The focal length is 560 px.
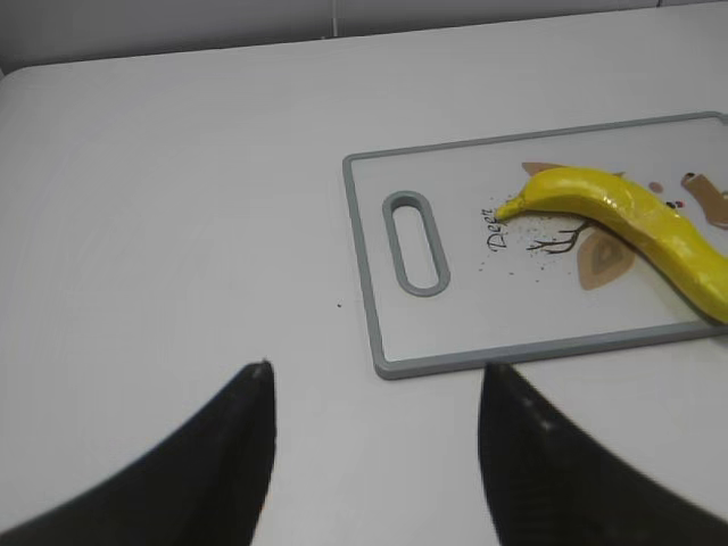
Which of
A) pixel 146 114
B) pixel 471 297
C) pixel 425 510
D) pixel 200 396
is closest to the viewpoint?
pixel 425 510

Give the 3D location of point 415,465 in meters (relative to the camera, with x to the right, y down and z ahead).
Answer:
(0.029, 0.125, 0.335)

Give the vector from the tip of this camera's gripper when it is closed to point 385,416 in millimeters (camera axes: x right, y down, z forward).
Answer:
(9, 70, 235)

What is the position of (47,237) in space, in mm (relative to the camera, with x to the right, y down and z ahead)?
(-267, -16, 470)

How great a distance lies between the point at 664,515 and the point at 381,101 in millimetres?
534

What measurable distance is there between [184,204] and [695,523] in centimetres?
47.1

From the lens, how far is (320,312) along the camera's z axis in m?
0.407

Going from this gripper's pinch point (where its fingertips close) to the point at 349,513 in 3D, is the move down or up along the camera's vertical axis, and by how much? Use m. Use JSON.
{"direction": "down", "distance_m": 0.114}

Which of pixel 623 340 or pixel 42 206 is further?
pixel 42 206

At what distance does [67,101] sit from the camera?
1.956ft

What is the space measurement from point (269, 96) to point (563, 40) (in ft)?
1.075

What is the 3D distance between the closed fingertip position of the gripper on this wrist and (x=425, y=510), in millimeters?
229

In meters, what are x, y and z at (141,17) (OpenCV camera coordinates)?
(-0.254, -0.270, 0.637)

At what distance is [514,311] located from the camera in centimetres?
39.4

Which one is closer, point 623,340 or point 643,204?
point 623,340

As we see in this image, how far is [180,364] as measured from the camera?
15.18 inches

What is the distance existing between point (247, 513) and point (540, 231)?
1.250ft

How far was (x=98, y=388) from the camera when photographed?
37.7 centimetres

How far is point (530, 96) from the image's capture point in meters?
0.557

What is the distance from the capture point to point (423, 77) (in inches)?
23.17

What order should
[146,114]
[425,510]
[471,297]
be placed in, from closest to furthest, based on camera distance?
[425,510] → [471,297] → [146,114]

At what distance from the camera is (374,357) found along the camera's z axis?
0.376 meters

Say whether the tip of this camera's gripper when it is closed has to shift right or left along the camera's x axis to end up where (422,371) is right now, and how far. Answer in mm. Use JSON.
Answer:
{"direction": "right", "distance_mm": 35}

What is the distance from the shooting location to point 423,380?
37.1 cm

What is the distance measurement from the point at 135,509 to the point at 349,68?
589mm

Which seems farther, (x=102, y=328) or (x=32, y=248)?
(x=32, y=248)

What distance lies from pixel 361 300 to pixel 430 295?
0.168 feet
